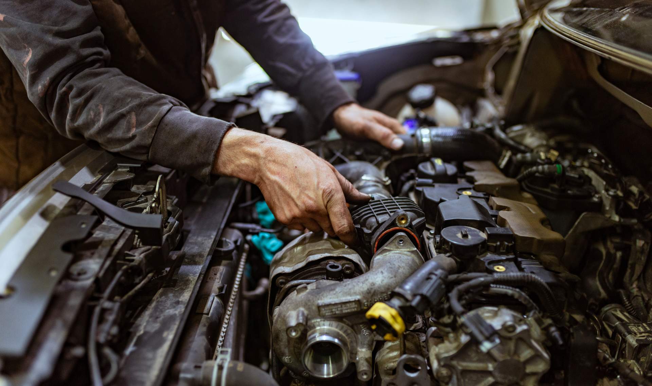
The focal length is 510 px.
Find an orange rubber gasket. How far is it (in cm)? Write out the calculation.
Position in the image: (394, 230)
Opposite edges: (375, 239), (418, 237)
Size in pixels = sqrt((418 - 375)^2 + (239 - 237)^2) = 43 px
True size ≈ 5.1 cm
Distance from the camera = focal length * true size / size in pixels = 510 * 5.1 / 43 = 60.5 cm
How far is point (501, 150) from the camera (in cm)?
84.2
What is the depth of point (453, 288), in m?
0.53
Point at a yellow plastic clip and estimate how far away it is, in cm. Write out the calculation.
Position in the image: (388, 318)
Opposite edges: (372, 306), (401, 333)
Size in pixels = sqrt((401 - 372)^2 + (333 - 306)^2) = 40 px
True size ≈ 4.0 cm
Distance from the camera = focal length * true size / size in pixels = 510 * 4.0 / 40 = 51.0 cm
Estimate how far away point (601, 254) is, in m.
0.69
